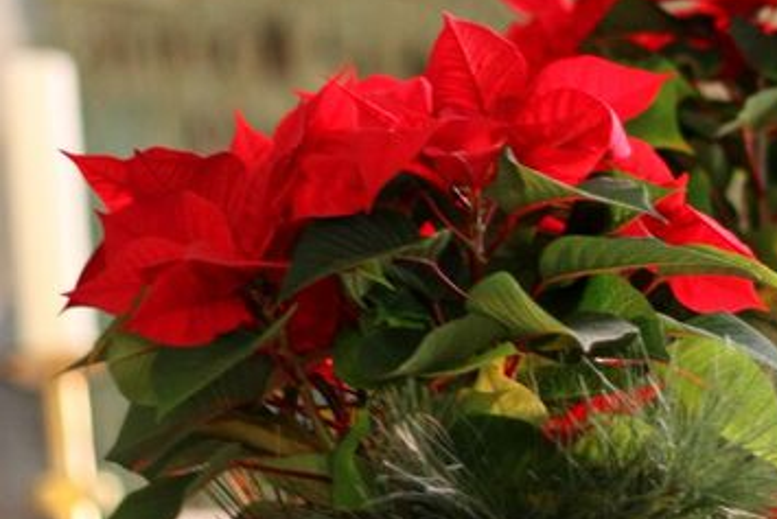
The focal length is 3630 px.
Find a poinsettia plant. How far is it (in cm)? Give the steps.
Pixel: (399, 274)
Endpoints: (103, 360), (688, 202)
Apparent span = sqrt((688 - 103)^2 + (360 - 202)^2) = 606 px
Actual span: about 27.9 cm
Distance from the camera = focal length * actual span / apparent span = 3630 * 27.9 / 606 = 167.1 cm
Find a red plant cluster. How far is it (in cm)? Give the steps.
Pixel: (344, 163)
Endpoints: (82, 274), (653, 97)
Apparent span = sqrt((653 - 82)^2 + (274 - 97)^2) = 598 px
Actual span: about 27.6 cm
Distance from the camera = focal length * actual span / apparent span = 3630 * 27.6 / 598 = 167.5 cm
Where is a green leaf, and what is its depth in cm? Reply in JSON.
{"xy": [653, 259], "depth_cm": 164.0}
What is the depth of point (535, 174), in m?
1.619
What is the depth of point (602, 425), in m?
1.610
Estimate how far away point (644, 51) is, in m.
2.039
